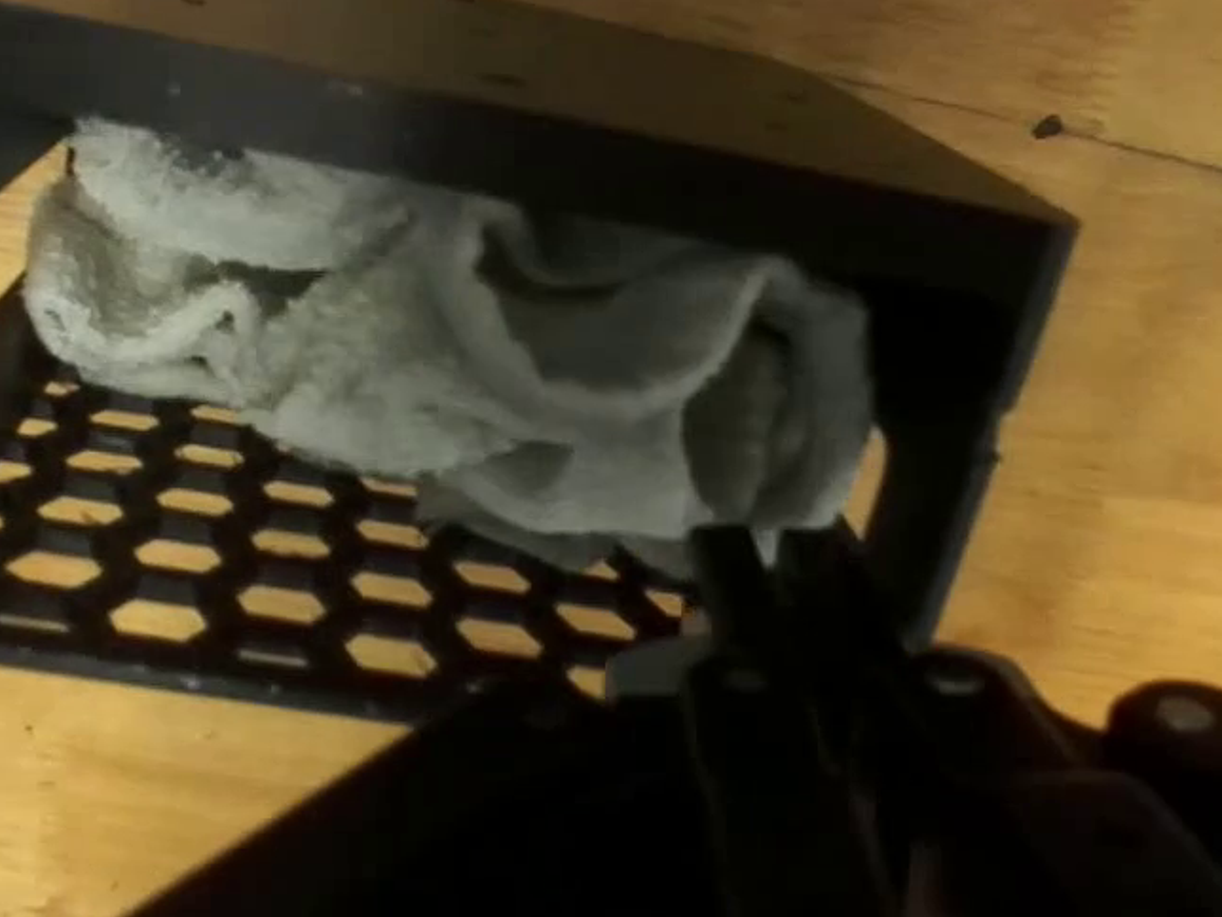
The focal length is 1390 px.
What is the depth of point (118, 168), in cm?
20.2
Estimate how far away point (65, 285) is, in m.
0.22
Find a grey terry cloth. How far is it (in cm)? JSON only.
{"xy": [577, 369], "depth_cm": 18.2}
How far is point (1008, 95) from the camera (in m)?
0.29
